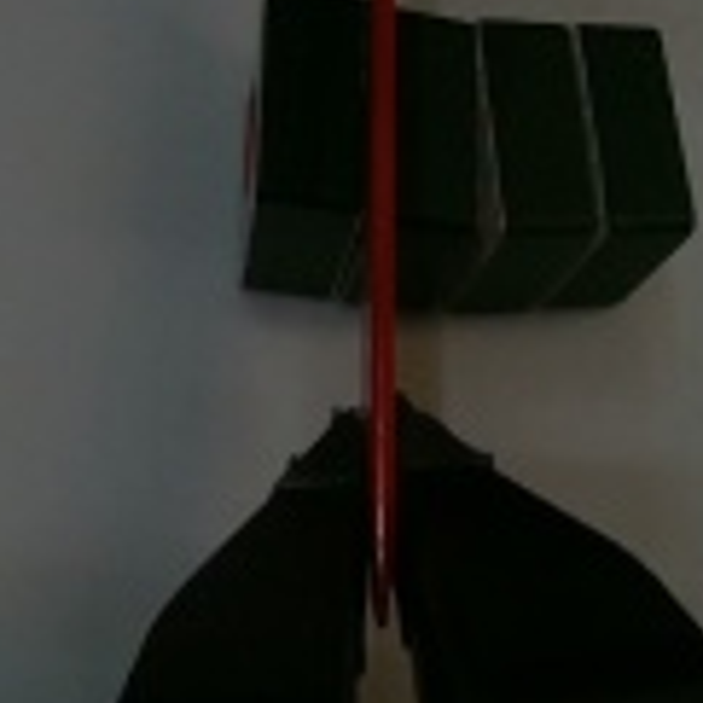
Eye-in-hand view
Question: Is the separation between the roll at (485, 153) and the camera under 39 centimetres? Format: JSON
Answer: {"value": true}

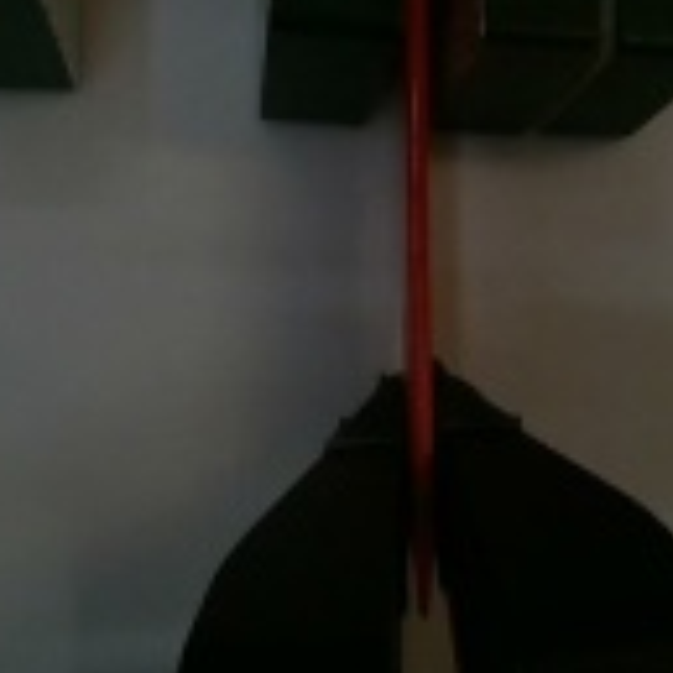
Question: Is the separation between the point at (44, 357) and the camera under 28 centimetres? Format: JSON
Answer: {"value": true}

